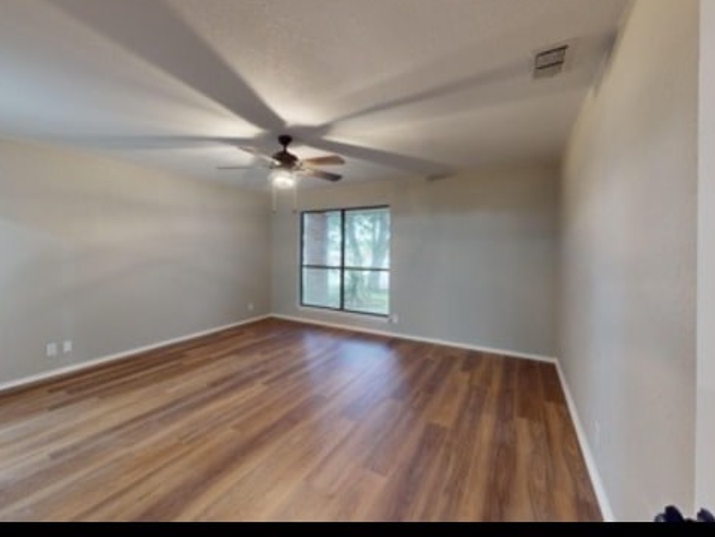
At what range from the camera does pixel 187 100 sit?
201 centimetres

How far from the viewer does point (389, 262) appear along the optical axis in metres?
5.02

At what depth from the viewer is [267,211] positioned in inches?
228

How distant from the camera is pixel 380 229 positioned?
513 centimetres

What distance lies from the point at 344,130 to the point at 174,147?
1776mm

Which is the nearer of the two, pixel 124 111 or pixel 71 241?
pixel 124 111

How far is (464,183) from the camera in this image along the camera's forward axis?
440 cm

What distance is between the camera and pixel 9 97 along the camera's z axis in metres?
1.88

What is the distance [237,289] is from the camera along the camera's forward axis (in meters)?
5.25

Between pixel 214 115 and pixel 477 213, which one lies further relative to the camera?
pixel 477 213

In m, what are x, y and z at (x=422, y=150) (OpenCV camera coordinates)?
(0.64, -1.25, 3.35)

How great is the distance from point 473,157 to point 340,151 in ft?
4.99

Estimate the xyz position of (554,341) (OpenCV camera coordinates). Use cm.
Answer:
(223, 83, 401)

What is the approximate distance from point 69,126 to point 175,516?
2995mm

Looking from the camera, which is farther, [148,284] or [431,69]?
[148,284]

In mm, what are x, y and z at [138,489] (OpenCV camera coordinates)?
(-1223, 1215, 1700)

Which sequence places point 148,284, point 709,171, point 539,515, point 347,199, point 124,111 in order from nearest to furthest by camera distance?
1. point 709,171
2. point 539,515
3. point 124,111
4. point 148,284
5. point 347,199

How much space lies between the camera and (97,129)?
8.10ft

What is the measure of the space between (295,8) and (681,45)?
126cm

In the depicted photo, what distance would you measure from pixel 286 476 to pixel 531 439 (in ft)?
5.61

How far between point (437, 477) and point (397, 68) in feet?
7.71

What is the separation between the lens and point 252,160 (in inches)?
142

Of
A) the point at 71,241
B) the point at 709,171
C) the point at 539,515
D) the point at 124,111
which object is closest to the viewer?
the point at 709,171
